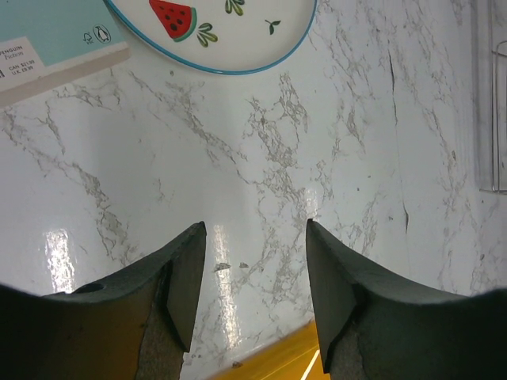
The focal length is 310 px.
How far ahead of your fingertips is the plate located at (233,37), counting only the way the gripper faces?

Approximately 197 millimeters

How far must I translate sideways so my jaws align with the plate?

Left by 20 millimeters

Q: lateral offset of the teal book from the end effector's fingertips.

Left by 129 millimeters

how far ahead of the gripper tips is the teal book along its axis

Approximately 121 millimeters

